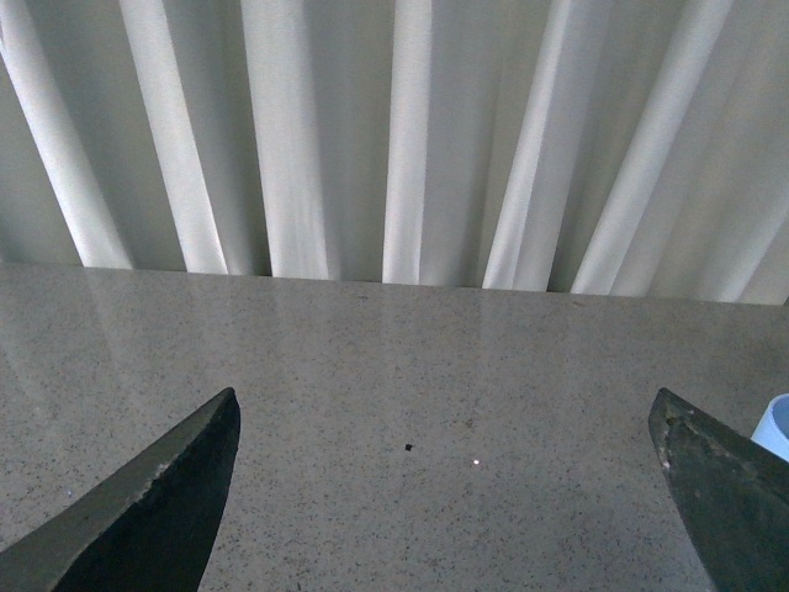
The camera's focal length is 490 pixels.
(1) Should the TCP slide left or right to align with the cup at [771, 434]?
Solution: right
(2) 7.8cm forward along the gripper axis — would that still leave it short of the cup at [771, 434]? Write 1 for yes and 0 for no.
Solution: 1
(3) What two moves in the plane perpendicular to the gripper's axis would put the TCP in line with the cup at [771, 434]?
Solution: 23.6cm right / 16.3cm down
